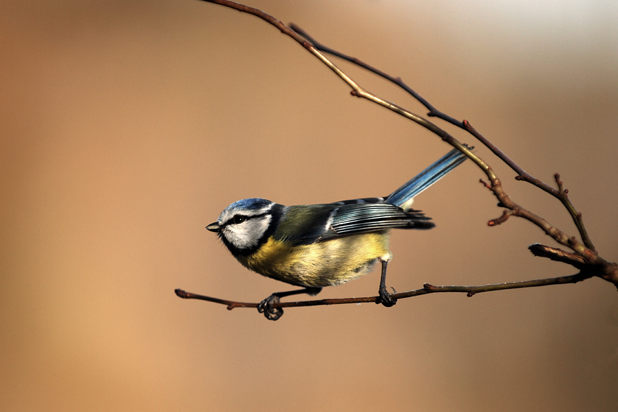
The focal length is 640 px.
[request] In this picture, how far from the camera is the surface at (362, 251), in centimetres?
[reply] approximately 27 centimetres
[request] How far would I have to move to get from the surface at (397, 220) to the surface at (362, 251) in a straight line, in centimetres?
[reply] approximately 2 centimetres
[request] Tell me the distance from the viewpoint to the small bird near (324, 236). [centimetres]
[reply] approximately 27 centimetres
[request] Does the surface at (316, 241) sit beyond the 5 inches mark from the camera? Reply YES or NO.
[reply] YES
